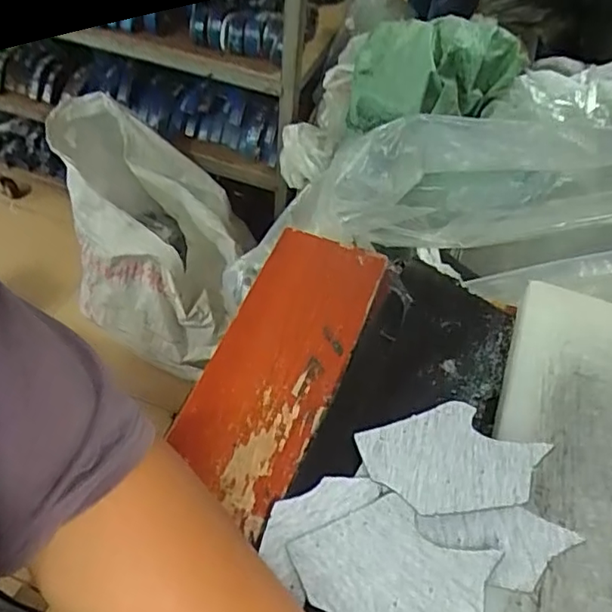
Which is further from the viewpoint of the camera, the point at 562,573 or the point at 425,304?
the point at 425,304

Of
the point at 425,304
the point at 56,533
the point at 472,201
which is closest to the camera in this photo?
the point at 56,533

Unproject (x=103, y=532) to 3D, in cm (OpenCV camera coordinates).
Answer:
(-10.6, 11.9, 31.4)

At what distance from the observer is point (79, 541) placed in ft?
1.019

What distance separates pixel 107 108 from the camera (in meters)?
1.311

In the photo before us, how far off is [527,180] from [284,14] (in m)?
0.736

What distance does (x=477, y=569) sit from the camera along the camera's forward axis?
39.2 cm

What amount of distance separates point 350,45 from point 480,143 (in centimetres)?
60.7

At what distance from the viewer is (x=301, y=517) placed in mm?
428

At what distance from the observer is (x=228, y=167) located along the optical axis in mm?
1437

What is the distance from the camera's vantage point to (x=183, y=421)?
46.9 cm

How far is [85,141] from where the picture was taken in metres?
1.339

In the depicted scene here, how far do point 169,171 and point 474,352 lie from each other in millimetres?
1083

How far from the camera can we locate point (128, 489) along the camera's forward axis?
0.324 meters

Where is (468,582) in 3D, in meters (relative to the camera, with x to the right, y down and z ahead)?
(0.106, 0.181, 0.390)

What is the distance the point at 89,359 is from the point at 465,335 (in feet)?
1.131

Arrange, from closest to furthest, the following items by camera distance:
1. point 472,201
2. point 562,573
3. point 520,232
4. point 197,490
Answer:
point 197,490 < point 562,573 < point 520,232 < point 472,201

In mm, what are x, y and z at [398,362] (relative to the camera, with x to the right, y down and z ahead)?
(81, 49, 521)

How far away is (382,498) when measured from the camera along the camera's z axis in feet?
1.463

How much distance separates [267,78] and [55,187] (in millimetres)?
813

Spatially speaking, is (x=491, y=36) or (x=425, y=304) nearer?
(x=425, y=304)

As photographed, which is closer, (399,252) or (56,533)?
(56,533)

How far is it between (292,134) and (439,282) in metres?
0.667
